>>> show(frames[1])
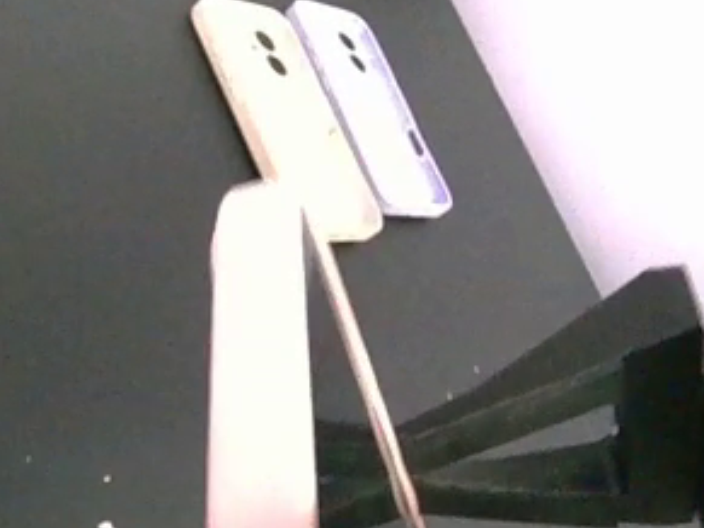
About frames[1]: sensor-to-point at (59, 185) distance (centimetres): 38
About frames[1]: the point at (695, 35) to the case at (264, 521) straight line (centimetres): 76
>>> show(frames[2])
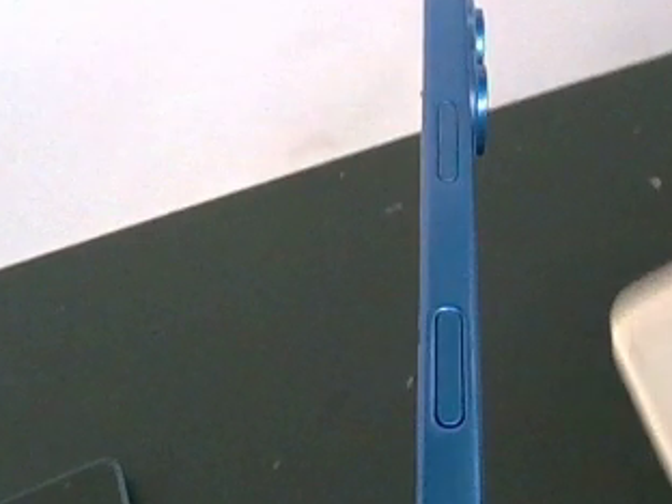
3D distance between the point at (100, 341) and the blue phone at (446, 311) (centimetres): 48
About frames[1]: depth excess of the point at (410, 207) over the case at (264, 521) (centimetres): 48
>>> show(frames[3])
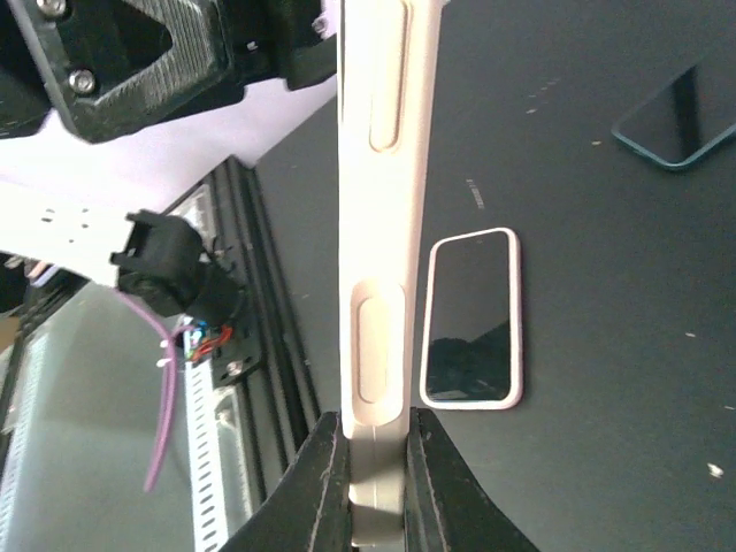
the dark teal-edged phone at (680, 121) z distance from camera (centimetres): 34
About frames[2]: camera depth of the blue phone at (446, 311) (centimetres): 10
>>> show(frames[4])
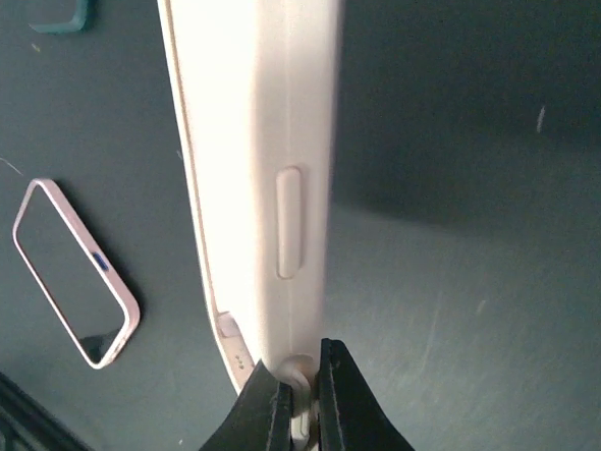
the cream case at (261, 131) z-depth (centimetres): 5
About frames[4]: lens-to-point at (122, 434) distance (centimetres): 31
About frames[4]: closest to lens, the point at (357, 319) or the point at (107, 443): point at (357, 319)
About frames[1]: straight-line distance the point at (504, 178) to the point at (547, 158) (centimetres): 14
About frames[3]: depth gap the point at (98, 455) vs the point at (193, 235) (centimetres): 10
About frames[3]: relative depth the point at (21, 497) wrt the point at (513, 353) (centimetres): 28
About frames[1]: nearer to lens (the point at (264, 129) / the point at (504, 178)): point at (264, 129)
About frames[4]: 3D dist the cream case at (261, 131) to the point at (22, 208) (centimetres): 36
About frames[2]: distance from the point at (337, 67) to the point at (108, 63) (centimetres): 15
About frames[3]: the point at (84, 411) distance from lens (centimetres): 62
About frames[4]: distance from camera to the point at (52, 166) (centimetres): 32
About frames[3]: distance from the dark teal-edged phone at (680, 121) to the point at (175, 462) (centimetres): 56
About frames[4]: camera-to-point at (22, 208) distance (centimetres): 33
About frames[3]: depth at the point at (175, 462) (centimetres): 47
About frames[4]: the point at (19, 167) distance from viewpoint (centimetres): 35
